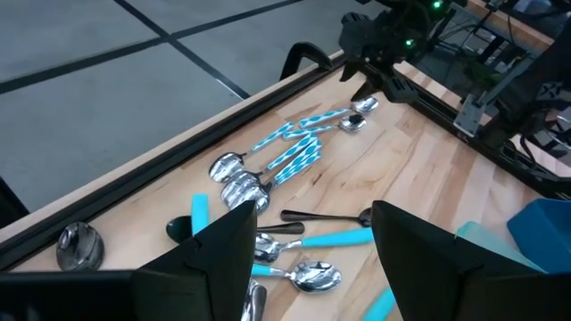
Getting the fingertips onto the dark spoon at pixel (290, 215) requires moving one centimetre left, fourteen centimetres down and twenty-five centimetres forward.
